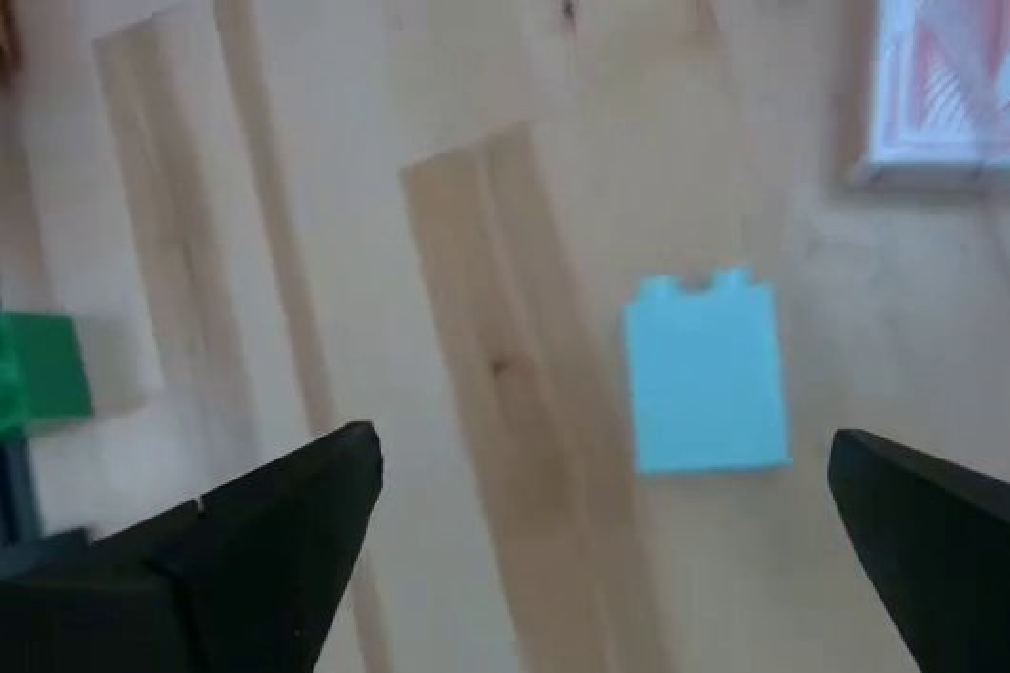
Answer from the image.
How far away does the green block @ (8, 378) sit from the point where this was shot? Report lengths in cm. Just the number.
17.3

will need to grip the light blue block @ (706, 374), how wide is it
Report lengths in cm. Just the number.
3.3

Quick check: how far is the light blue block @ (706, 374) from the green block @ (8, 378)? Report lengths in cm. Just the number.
19.1

